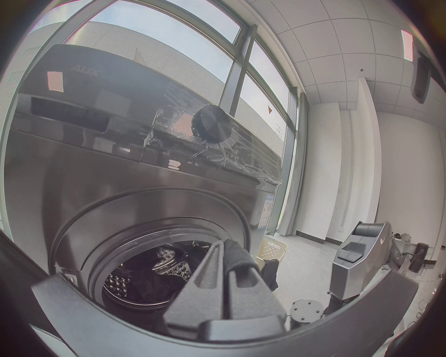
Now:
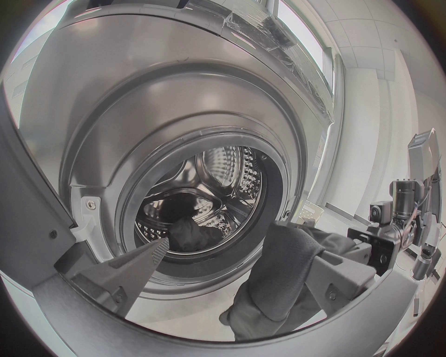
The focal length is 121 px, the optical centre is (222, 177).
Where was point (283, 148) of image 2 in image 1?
[219, 227]
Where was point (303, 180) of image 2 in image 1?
[249, 241]
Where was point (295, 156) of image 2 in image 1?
[234, 228]
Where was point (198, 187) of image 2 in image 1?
hidden
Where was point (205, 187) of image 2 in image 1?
hidden
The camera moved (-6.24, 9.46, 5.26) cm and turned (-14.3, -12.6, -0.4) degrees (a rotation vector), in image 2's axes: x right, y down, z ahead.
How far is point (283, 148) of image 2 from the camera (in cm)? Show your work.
Same point in image 1: (219, 227)
Lens distortion: too large to triangulate
Estimated depth: about 19.9 cm
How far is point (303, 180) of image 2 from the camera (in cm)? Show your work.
Same point in image 1: (249, 241)
Lens distortion: too large to triangulate
Estimated depth: about 27.5 cm
